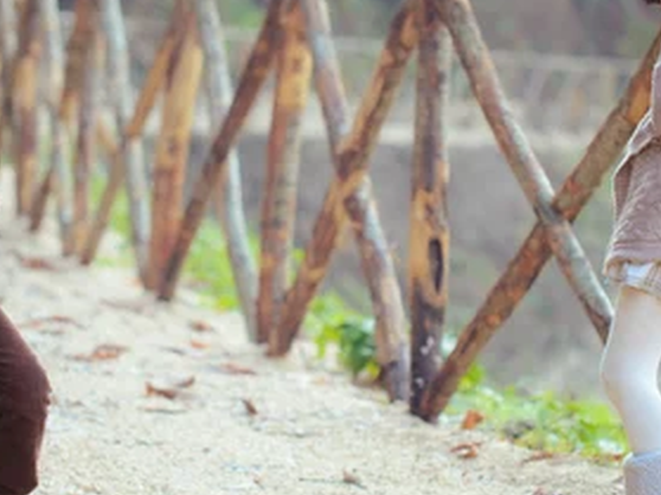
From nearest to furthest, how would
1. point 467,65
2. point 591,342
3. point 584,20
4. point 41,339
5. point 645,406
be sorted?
point 645,406, point 467,65, point 41,339, point 591,342, point 584,20

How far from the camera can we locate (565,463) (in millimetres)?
4580

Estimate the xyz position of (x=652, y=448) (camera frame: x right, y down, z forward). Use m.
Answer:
(0.65, 0.41, 3.24)

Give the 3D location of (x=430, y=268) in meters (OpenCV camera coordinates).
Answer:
(0.32, 0.07, 5.16)

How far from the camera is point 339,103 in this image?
5.70m

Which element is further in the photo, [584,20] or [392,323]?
[584,20]

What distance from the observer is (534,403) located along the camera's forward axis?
19.8 feet

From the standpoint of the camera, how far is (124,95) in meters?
7.72

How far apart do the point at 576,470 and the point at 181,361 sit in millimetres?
1894

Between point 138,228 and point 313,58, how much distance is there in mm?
2024

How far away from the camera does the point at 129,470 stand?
435 cm

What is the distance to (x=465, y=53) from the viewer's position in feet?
16.1

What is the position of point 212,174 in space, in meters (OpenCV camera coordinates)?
(-0.49, -0.30, 6.60)

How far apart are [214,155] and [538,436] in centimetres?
212

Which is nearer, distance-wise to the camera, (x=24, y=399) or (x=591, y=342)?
(x=24, y=399)

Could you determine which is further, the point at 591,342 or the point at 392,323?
the point at 591,342

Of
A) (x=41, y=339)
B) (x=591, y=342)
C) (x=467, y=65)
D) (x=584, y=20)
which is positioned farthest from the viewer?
(x=584, y=20)

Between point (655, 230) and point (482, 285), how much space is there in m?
13.9

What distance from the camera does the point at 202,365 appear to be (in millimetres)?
5871

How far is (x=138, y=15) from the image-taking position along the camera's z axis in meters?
21.1

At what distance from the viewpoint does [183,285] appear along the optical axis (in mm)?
7935

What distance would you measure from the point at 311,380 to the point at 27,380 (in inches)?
102

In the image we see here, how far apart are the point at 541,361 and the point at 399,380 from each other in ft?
37.6
